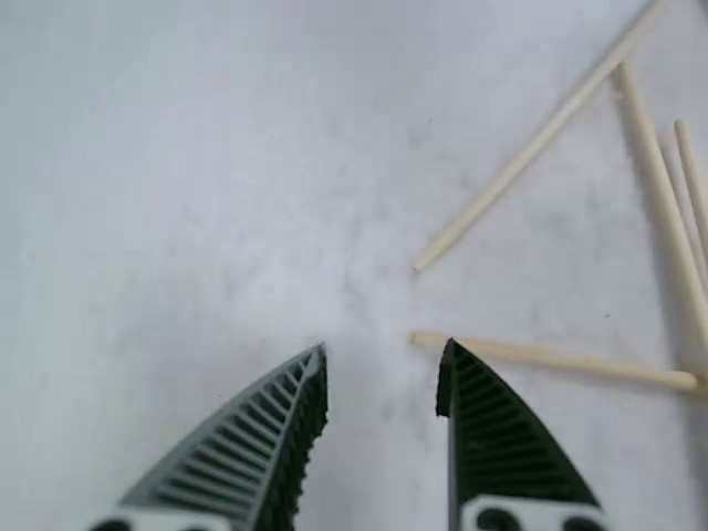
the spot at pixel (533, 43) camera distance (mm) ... 186
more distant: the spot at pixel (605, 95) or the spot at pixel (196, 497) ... spot at pixel (605, 95)
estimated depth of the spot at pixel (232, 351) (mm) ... 178
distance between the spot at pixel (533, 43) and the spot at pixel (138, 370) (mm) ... 188
